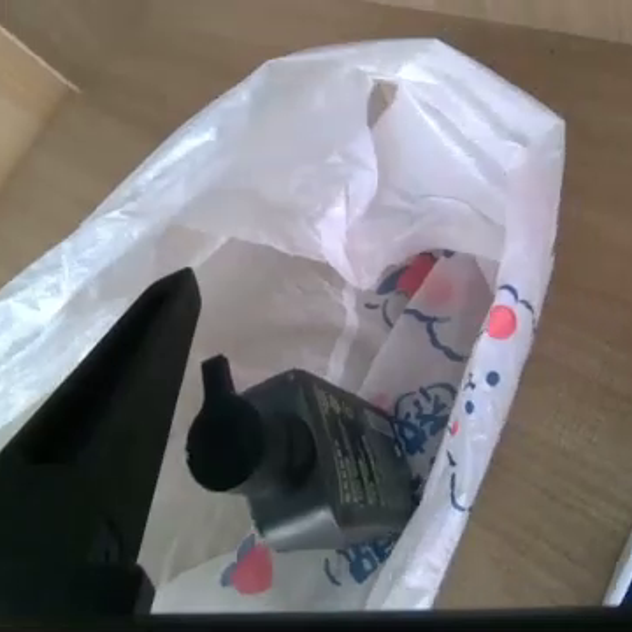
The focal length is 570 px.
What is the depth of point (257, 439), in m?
0.182
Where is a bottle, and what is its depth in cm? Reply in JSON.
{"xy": [294, 446], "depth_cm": 19.8}
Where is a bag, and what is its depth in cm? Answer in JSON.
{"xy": [348, 193], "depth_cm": 26.4}
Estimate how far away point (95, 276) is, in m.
0.205
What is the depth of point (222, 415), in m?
0.187
